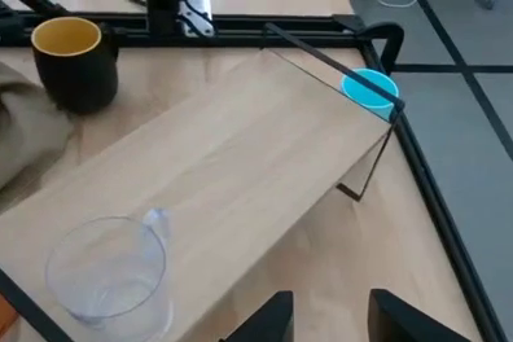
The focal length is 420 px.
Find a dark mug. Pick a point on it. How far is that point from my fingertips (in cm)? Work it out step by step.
Where the fingertips would meet: at (330, 307), depth ≈ 10.9 cm
Dark mug: at (74, 58), depth ≈ 54.8 cm
Forward = object depth - fingertip depth = 54.8 - 10.9 = 43.9 cm
Right of the fingertips ≈ -29.4 cm
Down from the fingertips ≈ -25.1 cm
Total distance = √(forward² + right² + down²) = √(43.9² + (-29.4)² + (-25.1)²) = 58.5 cm
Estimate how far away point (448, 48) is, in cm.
241.2
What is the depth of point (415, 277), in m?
0.562
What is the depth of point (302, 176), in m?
0.439
